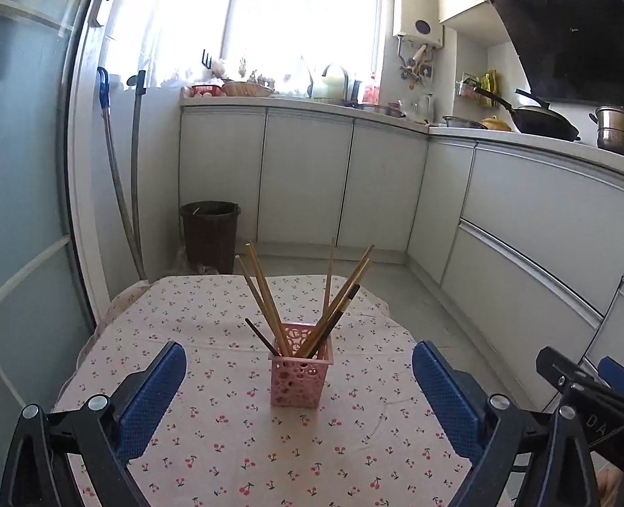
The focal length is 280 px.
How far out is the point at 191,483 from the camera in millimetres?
215

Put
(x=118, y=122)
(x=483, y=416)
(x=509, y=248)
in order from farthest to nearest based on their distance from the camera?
(x=509, y=248), (x=118, y=122), (x=483, y=416)

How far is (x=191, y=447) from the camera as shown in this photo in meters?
0.263

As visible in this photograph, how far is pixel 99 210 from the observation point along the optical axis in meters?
0.577

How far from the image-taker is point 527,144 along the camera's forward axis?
633 mm

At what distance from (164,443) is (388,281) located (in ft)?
4.131

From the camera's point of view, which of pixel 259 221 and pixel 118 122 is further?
pixel 259 221

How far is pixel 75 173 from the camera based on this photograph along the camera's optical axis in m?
0.341

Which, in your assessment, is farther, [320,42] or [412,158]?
[320,42]

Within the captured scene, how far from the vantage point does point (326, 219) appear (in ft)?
4.597

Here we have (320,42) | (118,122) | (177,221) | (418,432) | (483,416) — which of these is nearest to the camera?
(483,416)

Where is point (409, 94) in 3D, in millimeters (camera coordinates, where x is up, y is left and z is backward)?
(1127, -694, -1659)

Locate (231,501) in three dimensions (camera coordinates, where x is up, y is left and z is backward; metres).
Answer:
(-0.272, 0.086, -0.207)

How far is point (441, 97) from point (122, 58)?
5.970 ft

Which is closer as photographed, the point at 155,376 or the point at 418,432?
the point at 155,376

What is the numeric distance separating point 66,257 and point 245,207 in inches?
39.26

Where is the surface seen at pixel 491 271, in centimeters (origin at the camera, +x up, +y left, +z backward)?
(-5.7, -63.6, -84.4)

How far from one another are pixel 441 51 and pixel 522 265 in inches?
65.08

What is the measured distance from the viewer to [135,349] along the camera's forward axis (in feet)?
1.302

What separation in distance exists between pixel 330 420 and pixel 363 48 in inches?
83.36

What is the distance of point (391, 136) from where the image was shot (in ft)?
4.139

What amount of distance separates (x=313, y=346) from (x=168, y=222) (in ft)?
3.414

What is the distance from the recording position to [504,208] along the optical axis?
0.783 m
